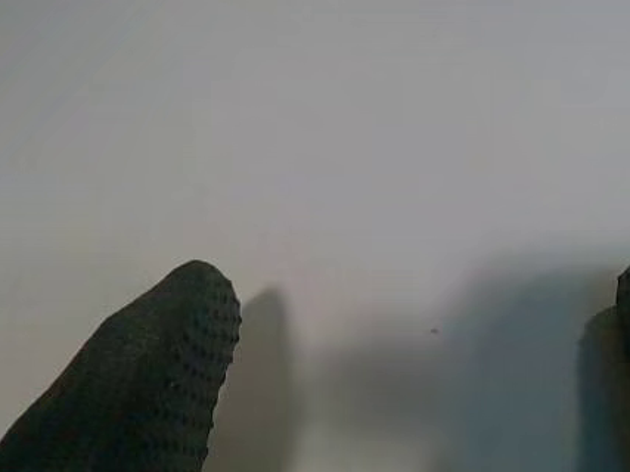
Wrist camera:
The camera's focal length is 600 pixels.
1. Estimate the camera's range to the surface at <466, 440>.
Approx. 4.1 inches.
2. distance from camera to the surface at <118, 406>?
Approx. 2.5 inches.
3. Q: distance between the surface at <466, 440> and the surface at <335, 328>?
Approx. 1.4 inches.
4. Give the depth of the surface at <478, 303> relative to the camera.
Approx. 4.6 inches.
5. what's the real distance the surface at <590, 394> to the surface at <118, 406>
Approx. 3.1 inches.
6. Report the depth value at the surface at <590, 394>.
Approx. 4.0 inches.
7. Could you check which is nearer to the camera, the surface at <335, 328> or the surface at <428, 149>?
The surface at <335, 328>.
8. Work out how far the surface at <362, 208> is from the camera's viewpoint.
Approx. 5.6 inches.
